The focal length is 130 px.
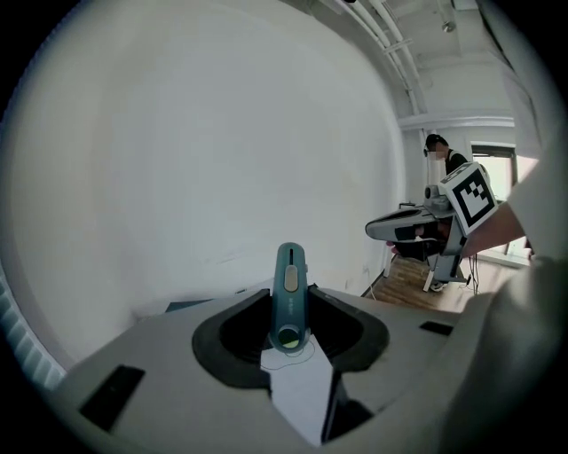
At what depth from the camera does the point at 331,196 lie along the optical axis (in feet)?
2.022

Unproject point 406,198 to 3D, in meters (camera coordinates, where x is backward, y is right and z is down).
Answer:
(-1.558, 1.778, -0.414)

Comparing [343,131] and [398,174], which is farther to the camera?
[398,174]

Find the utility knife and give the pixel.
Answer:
(289, 289)

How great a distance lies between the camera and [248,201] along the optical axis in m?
0.411

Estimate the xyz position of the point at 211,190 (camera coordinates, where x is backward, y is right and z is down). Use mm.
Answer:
(-345, -209, -102)

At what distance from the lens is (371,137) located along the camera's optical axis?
795 mm

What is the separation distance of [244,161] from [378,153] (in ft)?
3.559

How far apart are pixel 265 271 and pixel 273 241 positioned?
118mm

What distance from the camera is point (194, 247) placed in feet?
1.114

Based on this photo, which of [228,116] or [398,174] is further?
[398,174]

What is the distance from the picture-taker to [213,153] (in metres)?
0.328

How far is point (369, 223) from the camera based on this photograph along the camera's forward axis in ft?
0.647

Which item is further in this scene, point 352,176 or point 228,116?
point 352,176

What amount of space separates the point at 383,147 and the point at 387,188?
0.377 meters

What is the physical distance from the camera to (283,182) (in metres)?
0.467

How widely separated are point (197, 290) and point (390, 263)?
1.702 metres

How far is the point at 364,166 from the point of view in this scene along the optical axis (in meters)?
0.762
